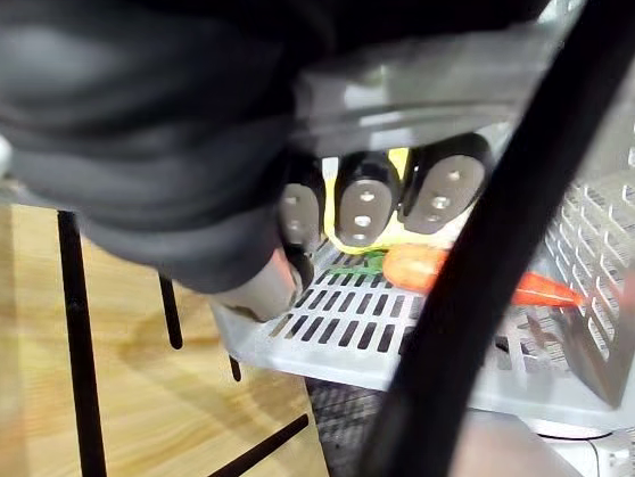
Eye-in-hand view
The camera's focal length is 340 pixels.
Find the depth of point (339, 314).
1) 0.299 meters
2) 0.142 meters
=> 1
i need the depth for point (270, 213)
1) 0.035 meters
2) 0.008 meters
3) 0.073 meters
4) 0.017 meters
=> 3
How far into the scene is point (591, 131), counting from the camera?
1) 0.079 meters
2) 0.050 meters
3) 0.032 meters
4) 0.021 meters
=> 2
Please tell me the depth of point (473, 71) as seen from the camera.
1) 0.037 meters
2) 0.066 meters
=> 2
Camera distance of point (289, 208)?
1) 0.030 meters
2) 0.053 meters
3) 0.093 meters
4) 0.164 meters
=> 3
